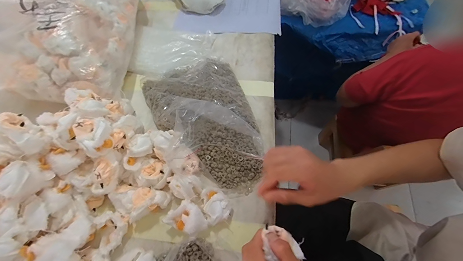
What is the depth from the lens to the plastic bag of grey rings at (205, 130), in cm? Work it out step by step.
Edges: (191, 65), (245, 195)
Actual span parallel to the image plane: about 27.9 cm
Span in pixels = sqrt((245 - 191)^2 + (195 - 65)^2) = 141 px
Focal length: about 200 px
Depth = focal length * actual span / span in pixels = 200 * 27.9 / 141 = 39.6 cm
